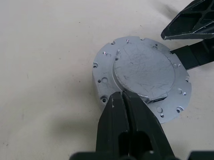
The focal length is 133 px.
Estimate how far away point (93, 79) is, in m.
0.122
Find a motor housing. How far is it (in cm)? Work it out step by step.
Position in the image: (142, 78)
Edge pixels: (93, 61), (191, 92)
Size in the image = √((191 − 93)² + (92 − 61)²) = 103 px
Real size ≈ 9.4 cm
Depth = focal length × real size / size in the image = 133 × 9.4 / 103 = 12.1 cm
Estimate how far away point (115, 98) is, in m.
0.089
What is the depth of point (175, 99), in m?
0.115
